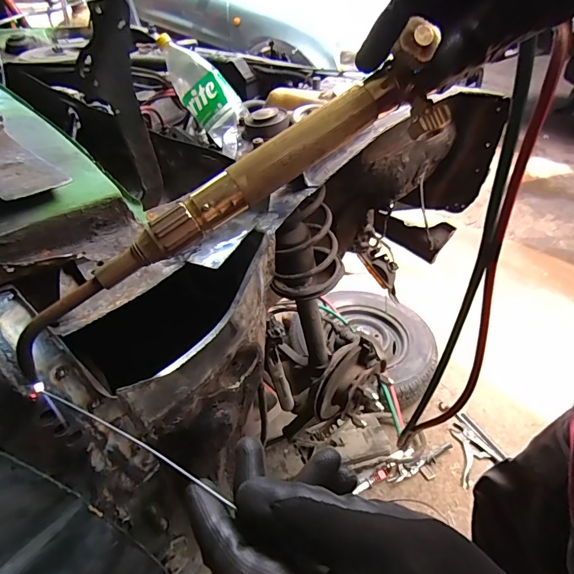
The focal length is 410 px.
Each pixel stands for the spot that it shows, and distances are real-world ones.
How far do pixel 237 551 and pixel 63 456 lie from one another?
0.20m

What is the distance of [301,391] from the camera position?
100.2cm

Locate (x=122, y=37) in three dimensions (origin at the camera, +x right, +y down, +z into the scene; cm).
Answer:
(-11.9, -18.1, 29.9)

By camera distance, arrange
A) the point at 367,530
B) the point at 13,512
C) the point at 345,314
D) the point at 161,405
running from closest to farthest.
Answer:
the point at 367,530 → the point at 13,512 → the point at 161,405 → the point at 345,314

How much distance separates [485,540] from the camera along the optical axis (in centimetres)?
73.0

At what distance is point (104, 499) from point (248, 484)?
23.6 cm

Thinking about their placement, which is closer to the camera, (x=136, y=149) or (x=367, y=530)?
(x=367, y=530)

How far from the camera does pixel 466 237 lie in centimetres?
208.2

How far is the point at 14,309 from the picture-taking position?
267mm

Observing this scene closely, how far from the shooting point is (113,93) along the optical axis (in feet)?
1.02

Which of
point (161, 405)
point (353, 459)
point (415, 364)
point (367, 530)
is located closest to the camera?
point (367, 530)

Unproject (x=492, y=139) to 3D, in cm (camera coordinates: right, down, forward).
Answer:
(44.6, -31.9, 89.3)

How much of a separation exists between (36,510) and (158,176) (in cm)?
28.2

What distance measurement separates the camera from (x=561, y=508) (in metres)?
0.55

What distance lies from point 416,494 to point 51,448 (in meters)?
1.19

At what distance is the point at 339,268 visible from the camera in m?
0.77

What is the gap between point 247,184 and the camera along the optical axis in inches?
9.75

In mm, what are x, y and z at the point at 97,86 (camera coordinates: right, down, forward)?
(-140, -149, 305)

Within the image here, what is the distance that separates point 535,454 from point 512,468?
0.194 feet

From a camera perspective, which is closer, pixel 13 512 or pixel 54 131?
pixel 13 512

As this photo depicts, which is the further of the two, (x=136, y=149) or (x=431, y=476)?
(x=431, y=476)

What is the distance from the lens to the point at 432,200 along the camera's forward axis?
103.7 cm

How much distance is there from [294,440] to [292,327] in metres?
0.54
